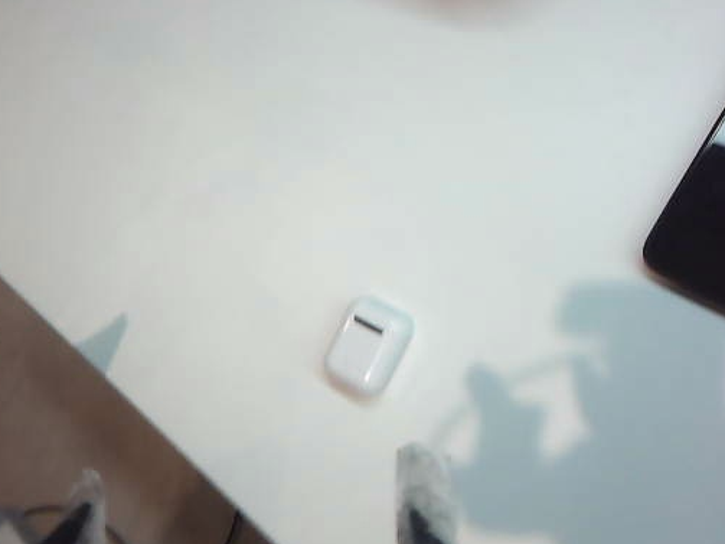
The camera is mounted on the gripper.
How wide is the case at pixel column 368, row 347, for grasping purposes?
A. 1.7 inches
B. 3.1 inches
A
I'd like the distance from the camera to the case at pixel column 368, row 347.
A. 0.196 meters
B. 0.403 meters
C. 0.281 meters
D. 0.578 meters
B
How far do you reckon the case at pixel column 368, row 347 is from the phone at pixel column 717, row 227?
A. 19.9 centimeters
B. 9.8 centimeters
A
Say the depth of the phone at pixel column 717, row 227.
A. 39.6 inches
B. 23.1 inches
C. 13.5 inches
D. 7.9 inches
C
